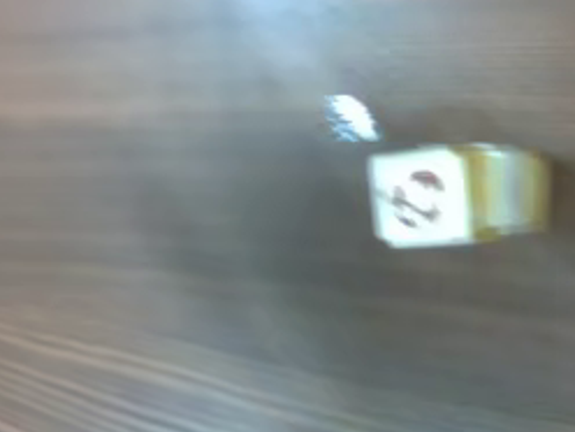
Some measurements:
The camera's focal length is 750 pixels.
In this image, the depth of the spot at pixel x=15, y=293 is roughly 52 cm.
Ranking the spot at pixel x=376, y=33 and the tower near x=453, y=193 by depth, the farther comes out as the spot at pixel x=376, y=33.
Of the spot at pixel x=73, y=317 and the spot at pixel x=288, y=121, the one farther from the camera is the spot at pixel x=73, y=317.
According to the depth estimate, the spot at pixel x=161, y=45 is 43 cm from the camera.
